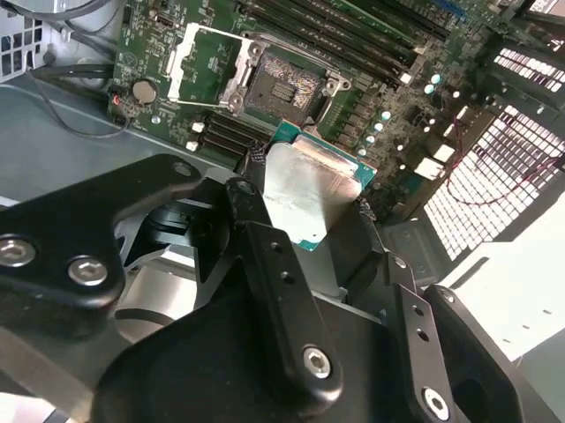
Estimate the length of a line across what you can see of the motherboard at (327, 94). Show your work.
Physical size ~ 31.3 cm
Edges: (112, 94), (471, 94)
Apparent size = 471 - 112 = 359 px
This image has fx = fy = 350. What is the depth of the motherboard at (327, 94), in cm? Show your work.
Distance = focal length * physical size / apparent size = 350 * 31.3 / 359 = 30.5 cm
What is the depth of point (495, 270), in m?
0.249
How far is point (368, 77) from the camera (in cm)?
30.2
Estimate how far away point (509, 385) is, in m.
0.087
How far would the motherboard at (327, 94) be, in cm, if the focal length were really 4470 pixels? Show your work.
Distance = focal length * physical size / apparent size = 4470 * 31.3 / 359 = 389.7 cm
